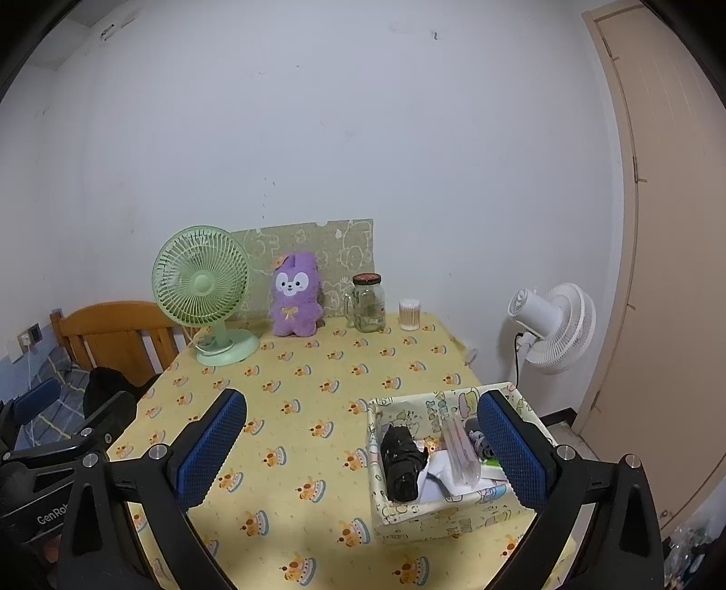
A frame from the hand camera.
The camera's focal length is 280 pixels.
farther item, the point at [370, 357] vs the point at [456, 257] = The point at [456, 257]
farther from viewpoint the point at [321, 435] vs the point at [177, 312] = The point at [177, 312]
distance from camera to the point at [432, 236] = 30.2 in
